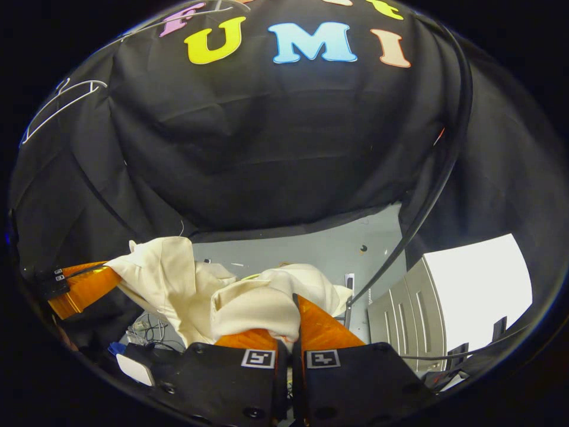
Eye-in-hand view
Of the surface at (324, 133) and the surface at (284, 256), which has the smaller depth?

The surface at (324, 133)

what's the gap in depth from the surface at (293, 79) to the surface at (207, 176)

Approx. 312 millimeters

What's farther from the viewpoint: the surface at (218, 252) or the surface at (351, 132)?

The surface at (218, 252)

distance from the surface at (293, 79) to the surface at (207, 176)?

Approx. 657 millimeters

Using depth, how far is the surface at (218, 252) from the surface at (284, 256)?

Approx. 441 millimeters

